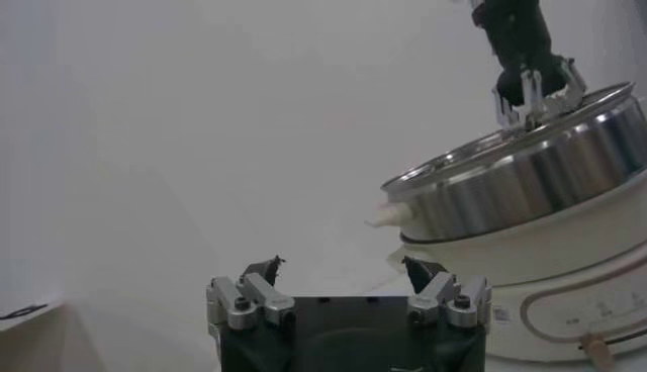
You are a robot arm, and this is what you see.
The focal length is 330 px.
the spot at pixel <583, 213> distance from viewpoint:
0.28 meters
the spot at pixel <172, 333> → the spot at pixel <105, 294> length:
0.15 meters
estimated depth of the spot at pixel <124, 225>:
0.64 meters
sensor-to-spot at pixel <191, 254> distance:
0.66 meters
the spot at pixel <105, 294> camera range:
0.63 meters
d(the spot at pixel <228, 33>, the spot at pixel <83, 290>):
0.57 meters
